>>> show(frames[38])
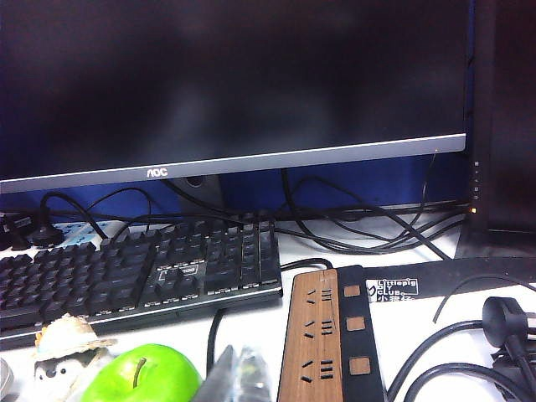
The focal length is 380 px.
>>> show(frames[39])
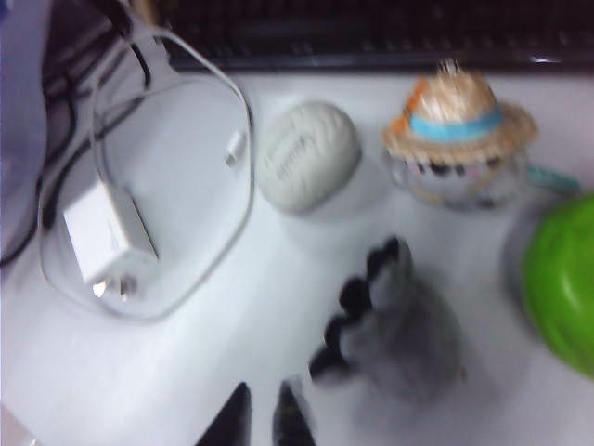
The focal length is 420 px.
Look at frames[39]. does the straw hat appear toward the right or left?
right
